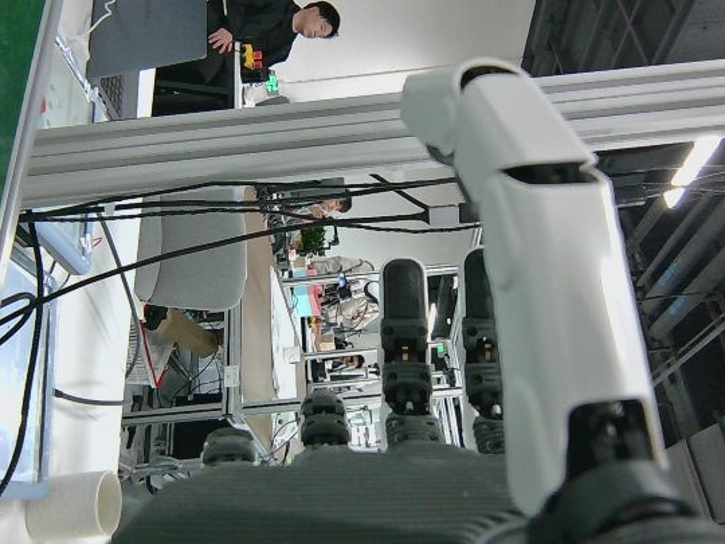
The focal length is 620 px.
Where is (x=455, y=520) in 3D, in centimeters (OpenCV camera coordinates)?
(1.5, 4.0, 9.9)

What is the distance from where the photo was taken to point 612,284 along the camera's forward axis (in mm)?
103

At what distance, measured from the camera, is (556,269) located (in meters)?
0.10

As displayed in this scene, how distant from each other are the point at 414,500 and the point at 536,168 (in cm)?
6.2

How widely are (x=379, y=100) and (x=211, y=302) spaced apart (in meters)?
1.33

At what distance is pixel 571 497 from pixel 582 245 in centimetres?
4.0

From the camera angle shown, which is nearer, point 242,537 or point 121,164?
point 242,537

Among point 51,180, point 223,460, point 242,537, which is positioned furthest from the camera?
point 51,180

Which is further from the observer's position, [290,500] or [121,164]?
[121,164]

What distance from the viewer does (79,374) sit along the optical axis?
98.4 centimetres

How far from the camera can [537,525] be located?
0.10 metres

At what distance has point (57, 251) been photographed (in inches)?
29.75

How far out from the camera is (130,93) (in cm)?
132.6

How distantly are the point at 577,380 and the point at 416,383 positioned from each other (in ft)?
0.44

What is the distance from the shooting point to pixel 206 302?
1.74m

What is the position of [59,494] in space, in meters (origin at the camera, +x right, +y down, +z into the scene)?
(-0.395, 0.291, 0.795)

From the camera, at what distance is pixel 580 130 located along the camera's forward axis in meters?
0.49

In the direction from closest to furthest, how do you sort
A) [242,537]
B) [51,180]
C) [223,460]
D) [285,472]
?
[242,537], [285,472], [223,460], [51,180]

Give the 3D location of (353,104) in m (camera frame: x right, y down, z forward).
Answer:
(-0.007, -0.134, 0.502)

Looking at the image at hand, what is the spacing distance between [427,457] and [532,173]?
59mm

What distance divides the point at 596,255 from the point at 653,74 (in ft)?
1.55

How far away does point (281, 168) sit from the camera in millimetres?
488

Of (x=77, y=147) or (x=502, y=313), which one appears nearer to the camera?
(x=502, y=313)
